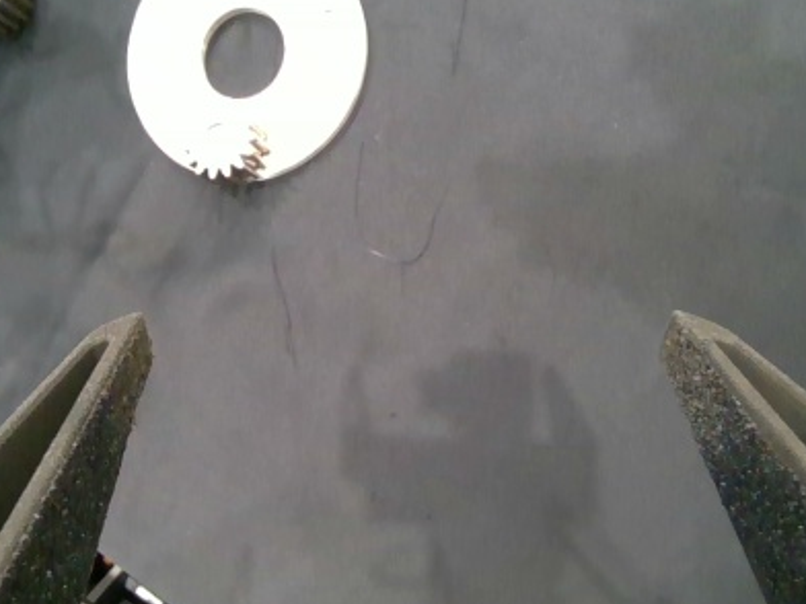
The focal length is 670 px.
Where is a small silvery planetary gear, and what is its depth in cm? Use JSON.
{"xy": [227, 155], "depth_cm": 35.5}
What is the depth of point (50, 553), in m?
0.08
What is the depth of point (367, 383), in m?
0.36
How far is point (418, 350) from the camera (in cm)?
35.8
